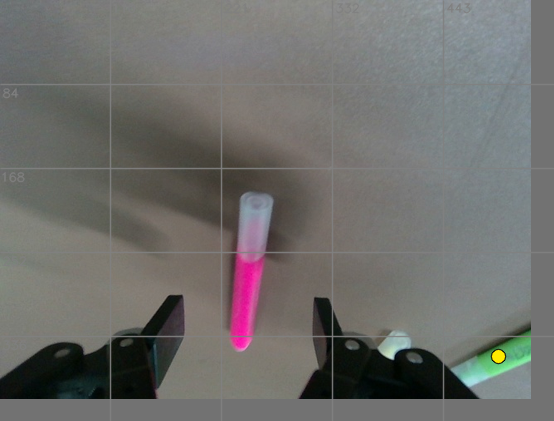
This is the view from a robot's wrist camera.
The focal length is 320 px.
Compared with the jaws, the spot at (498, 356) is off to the right.
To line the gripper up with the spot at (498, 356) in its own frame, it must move 0.054 meters down.
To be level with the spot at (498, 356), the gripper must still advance 0.062 meters.
